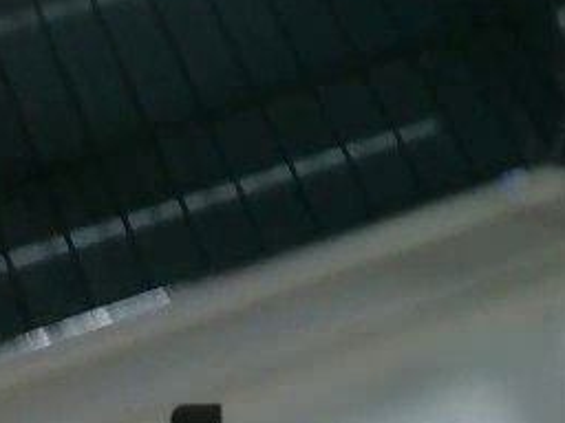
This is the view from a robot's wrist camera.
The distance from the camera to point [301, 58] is 0.590 m.
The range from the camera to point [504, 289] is 0.515 m.
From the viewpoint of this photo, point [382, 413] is 0.534 m away.
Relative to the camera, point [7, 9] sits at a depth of 0.587 m.
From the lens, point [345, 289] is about 0.525 m away.
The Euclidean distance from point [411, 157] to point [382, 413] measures 0.113 m.
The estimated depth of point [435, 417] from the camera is 0.536 m.
